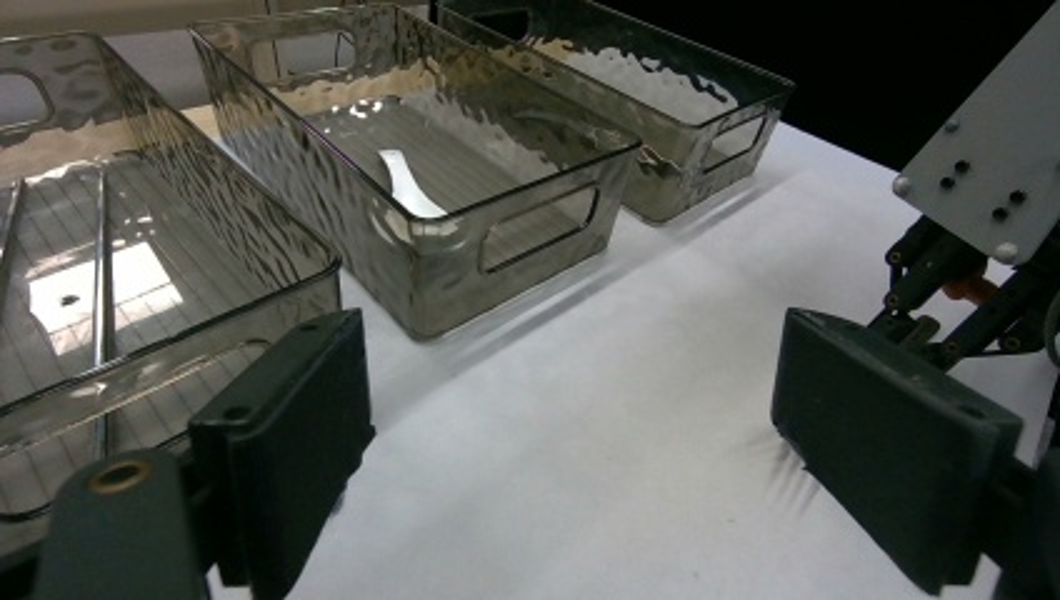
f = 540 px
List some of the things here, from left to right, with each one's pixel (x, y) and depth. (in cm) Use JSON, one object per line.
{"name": "transparent gray plastic bin", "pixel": [143, 268], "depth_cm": 28.2}
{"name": "transparent gray plastic bin", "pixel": [448, 181], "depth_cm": 38.5}
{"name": "transparent gray plastic bin", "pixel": [706, 118], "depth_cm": 47.5}

